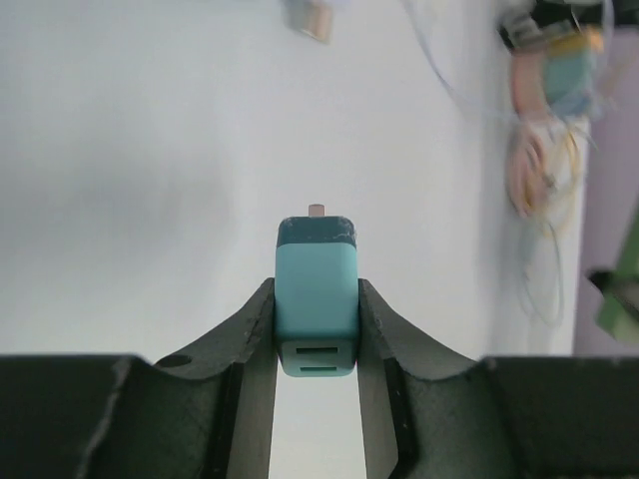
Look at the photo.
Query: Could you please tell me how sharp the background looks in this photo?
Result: Quite blurry and out of focus.
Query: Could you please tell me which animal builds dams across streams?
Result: Beavers build dams across streams using branches and mud.
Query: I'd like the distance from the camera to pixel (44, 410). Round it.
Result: The camera is 3 cm from pixel (44, 410).
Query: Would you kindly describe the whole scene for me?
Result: A black two-fingered gripper is holding a small teal block-like object with a dark band near its far end, above a pale, plain surface. Towards the upper right there are blurry coils of pinkish and yellowish cord along with some other colourful items. A green object is partly visible at the right edge.
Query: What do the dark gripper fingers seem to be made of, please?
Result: They appear to be made of black plastic.
